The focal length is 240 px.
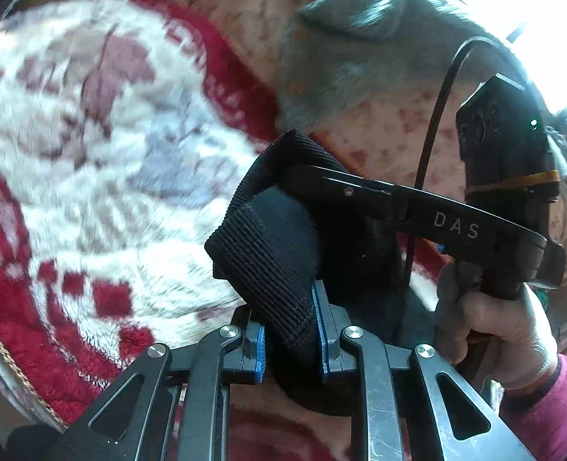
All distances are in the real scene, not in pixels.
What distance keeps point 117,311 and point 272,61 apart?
42.7cm

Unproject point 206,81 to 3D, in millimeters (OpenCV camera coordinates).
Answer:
(-120, -229, 301)

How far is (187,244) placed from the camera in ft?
0.571

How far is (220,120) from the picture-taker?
321mm

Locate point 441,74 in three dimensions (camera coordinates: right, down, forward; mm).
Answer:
(309, -310, 316)

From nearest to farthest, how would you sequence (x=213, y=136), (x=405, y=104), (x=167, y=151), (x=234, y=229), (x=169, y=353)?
(x=169, y=353) < (x=234, y=229) < (x=167, y=151) < (x=213, y=136) < (x=405, y=104)

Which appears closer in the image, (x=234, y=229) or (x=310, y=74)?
(x=234, y=229)

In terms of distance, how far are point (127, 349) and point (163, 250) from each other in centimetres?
7.7

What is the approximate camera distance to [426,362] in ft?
0.197

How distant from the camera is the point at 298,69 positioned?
341 mm

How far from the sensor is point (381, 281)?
0.456 ft

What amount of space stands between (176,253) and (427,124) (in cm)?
48.9

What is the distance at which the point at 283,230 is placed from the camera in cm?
10.8

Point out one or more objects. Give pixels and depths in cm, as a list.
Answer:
- ribbed waistband (264, 245): 10.0 cm
- grey furry cushion (362, 63): 31.4 cm

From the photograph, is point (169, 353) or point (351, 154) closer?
point (169, 353)

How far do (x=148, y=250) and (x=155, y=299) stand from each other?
3.9cm

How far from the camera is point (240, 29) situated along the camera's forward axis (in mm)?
332

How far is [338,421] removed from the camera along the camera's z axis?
139 millimetres
